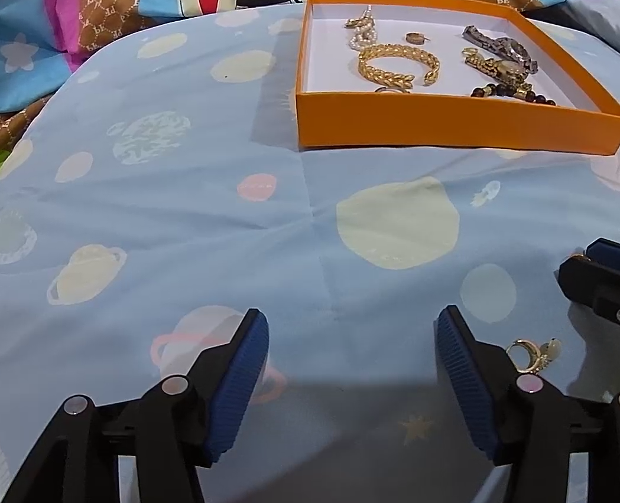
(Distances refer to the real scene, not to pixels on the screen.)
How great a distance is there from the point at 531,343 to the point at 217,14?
407mm

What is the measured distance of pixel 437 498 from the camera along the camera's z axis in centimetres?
9.2

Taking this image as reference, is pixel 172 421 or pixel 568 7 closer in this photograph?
pixel 172 421

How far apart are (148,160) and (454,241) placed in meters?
0.17

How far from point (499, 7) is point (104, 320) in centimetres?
41.0

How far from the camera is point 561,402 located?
0.205 feet

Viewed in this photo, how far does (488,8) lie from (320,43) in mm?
184

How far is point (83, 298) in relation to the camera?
0.14m

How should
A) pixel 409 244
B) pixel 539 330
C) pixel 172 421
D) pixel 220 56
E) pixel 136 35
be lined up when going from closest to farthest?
1. pixel 172 421
2. pixel 539 330
3. pixel 409 244
4. pixel 220 56
5. pixel 136 35

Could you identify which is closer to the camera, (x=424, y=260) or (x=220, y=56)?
(x=424, y=260)

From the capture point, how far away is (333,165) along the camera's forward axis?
0.580ft

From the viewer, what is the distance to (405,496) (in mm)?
94

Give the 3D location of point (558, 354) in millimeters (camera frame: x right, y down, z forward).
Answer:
(93, 42, 112)

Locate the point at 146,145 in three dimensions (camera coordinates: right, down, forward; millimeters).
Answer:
(-101, -61, 198)

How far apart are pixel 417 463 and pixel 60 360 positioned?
144 mm

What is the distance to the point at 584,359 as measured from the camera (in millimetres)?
109

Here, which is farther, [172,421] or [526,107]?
[526,107]

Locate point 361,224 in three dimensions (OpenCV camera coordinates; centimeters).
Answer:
(2.2, -1.2, 15.5)

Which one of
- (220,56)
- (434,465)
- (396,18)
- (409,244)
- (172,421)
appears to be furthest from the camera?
(396,18)

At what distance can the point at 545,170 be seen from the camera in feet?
0.54

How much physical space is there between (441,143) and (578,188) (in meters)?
0.08

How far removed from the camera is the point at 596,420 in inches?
2.30

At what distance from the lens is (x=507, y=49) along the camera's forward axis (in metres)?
0.24
